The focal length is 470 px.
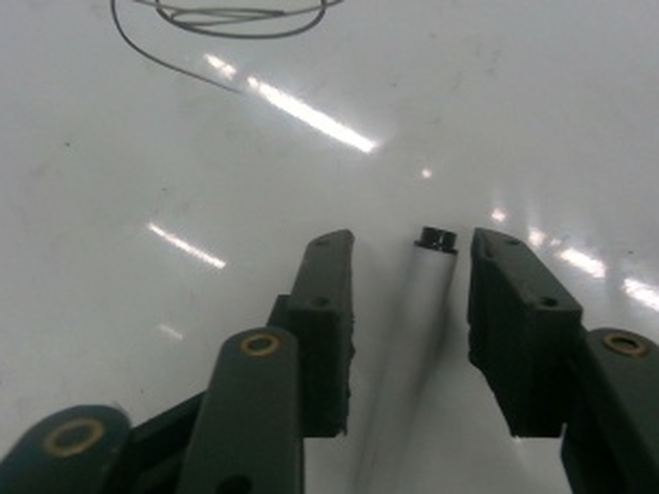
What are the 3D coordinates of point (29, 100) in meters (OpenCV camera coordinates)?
(-0.076, -0.037, 0.126)

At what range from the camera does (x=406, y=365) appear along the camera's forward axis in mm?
97

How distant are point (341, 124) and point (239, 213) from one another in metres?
0.033

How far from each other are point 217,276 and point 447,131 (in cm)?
6.6

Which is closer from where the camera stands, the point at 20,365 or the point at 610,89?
the point at 610,89

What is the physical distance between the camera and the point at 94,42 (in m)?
0.122

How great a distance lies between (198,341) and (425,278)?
0.060 metres

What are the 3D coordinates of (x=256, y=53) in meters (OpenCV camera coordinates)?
(-0.017, -0.047, 0.116)

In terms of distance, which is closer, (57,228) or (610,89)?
(610,89)

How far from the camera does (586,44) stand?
104mm

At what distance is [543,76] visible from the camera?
0.347 ft

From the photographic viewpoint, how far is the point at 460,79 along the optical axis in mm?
109

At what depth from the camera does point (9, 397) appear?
5.10 inches

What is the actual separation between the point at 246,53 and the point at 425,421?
0.099 m

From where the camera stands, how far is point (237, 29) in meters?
0.116

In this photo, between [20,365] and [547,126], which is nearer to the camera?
[547,126]

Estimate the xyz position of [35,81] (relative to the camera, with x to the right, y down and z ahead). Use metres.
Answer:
(-0.074, -0.042, 0.126)

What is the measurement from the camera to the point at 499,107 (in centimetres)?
10.7

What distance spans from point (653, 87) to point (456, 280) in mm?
66

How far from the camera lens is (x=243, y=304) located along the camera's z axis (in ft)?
0.388

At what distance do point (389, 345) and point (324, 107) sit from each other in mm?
58
